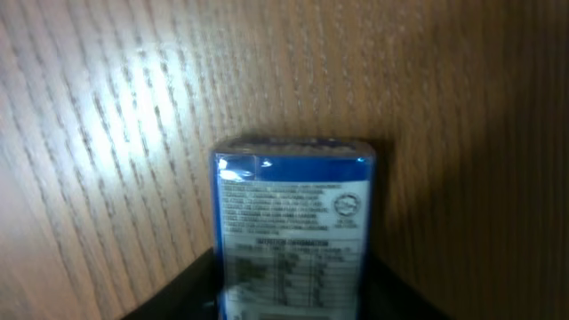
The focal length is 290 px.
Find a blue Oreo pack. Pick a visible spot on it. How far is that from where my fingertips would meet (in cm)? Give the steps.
Where the fingertips would meet: pixel (284, 262), depth ~ 9.5 cm
Blue Oreo pack: pixel (291, 183), depth ~ 7.2 cm
Forward = object depth - fingertip depth = 7.2 - 9.5 = -2.3 cm
Right of the fingertips ~ 0.2 cm
Down from the fingertips ~ -2.8 cm
Straight-line distance = sqrt(forward**2 + right**2 + down**2) = sqrt((-2.3)**2 + 0.2**2 + (-2.8)**2) = 3.6 cm
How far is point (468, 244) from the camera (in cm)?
9.2
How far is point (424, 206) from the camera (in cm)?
8.9
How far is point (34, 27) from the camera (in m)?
0.082
